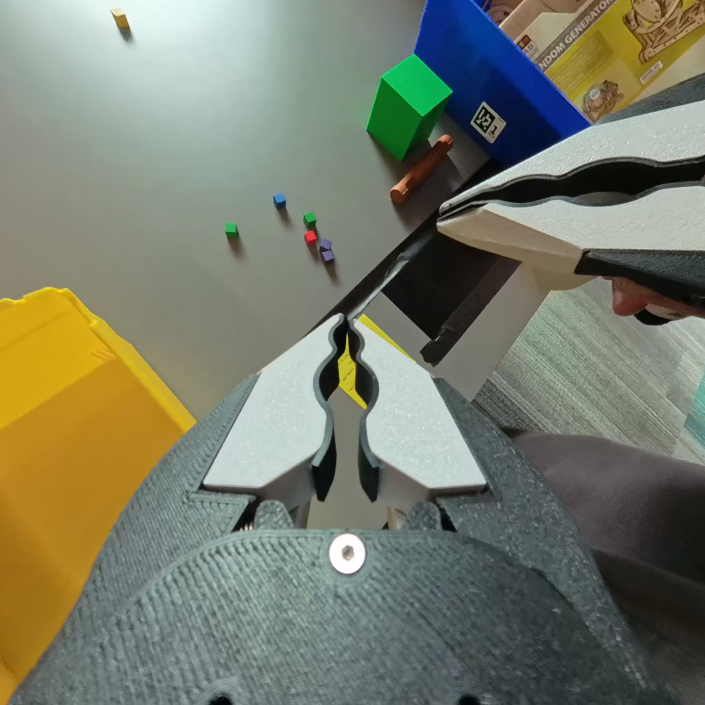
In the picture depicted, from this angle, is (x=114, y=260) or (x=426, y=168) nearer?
(x=114, y=260)

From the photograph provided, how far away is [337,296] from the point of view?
317mm

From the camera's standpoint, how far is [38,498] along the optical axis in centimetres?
22.4

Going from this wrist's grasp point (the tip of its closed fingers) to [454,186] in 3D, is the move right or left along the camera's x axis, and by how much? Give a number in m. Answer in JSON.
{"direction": "right", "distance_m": 0.132}

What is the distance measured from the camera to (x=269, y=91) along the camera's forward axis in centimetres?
34.8

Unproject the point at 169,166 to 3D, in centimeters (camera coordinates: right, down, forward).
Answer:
(-18.7, -19.0, 30.2)

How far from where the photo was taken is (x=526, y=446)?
0.345 m

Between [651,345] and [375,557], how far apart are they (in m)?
1.999

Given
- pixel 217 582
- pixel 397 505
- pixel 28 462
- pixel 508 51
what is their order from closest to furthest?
1. pixel 217 582
2. pixel 397 505
3. pixel 28 462
4. pixel 508 51

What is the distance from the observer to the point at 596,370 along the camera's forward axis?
1323 mm

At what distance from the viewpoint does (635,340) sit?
1.415 metres

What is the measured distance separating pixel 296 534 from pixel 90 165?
15.60 inches

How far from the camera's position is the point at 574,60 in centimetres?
32.1

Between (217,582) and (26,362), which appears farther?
(26,362)

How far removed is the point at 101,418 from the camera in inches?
9.58

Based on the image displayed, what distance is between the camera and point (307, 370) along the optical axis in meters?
0.099

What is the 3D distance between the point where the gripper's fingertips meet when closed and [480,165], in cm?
38.7

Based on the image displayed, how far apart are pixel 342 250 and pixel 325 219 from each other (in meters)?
0.040

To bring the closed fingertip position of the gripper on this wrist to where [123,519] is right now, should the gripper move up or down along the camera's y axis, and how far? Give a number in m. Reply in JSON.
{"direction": "down", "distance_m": 0.047}

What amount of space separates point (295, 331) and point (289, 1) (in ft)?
1.446

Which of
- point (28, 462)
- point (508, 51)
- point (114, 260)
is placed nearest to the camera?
point (28, 462)

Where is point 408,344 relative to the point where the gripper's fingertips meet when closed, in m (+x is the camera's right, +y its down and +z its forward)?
(0.061, 0.005, 0.172)

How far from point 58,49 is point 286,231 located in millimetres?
288

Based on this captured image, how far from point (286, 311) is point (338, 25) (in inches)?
16.02

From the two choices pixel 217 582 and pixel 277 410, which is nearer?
pixel 217 582

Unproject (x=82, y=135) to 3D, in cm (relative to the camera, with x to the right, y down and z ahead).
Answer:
(-26.3, -21.2, 28.8)

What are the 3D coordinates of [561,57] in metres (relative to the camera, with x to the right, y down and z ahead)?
(0.228, -0.321, 0.321)
